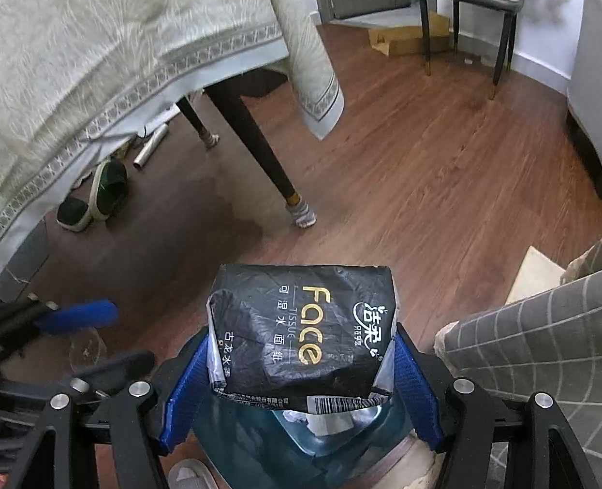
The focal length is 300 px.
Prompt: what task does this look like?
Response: moving a tissue pack, maybe into or out of the bin below

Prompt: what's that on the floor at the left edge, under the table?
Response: It's a pair of dark shoes with light-colored soles.

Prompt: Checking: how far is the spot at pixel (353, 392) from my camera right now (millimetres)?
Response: 97

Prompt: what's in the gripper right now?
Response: a black pack of Face tissues

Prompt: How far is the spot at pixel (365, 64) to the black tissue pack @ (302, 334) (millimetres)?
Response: 1394

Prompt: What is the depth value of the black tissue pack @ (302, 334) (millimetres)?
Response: 104

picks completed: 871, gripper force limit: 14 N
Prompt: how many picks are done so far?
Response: 871 picks have been completed.

